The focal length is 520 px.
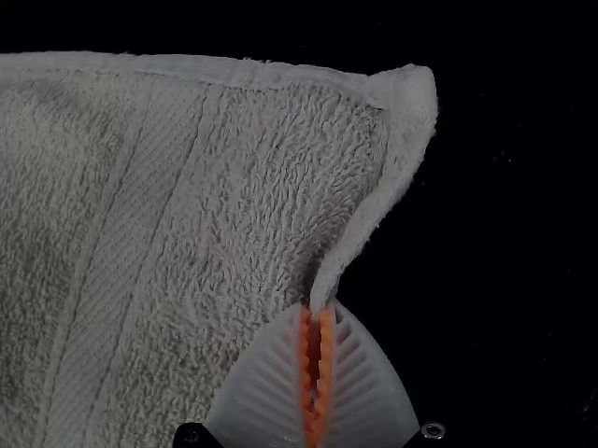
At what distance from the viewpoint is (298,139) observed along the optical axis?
0.129 metres

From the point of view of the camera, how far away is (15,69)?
0.503 feet

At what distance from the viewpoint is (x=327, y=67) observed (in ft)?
0.437

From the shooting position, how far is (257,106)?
0.133m

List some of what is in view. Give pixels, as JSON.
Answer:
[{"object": "towel", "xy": [233, 187]}]

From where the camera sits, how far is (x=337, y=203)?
125mm

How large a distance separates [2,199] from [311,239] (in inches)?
4.02

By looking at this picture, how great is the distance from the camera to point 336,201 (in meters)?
0.125

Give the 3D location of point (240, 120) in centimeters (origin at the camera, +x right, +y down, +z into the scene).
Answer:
(-1.7, -3.0, 13.4)

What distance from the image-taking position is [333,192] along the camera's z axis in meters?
0.125

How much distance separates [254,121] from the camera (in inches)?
5.23

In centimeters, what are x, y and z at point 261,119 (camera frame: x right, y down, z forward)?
(-1.2, -3.0, 13.2)
